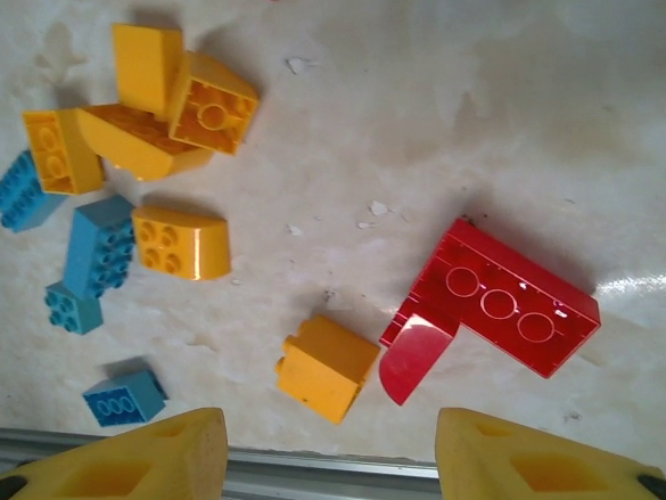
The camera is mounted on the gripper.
As the crow flies, point (455, 265) to the red L-shaped lego at (499, 306) is 0.023 metres.
The scene depth at point (361, 338) is 0.233 metres.
The red L-shaped lego at (499, 306) sits 0.174 metres from the camera.
From the viewpoint of this photo, the orange lego at (328, 367) is 0.210 metres away.
The image puts point (527, 424) at a depth of 0.210 metres.
With point (205, 162) set to zero depth, point (205, 383) sits at 0.071 metres.
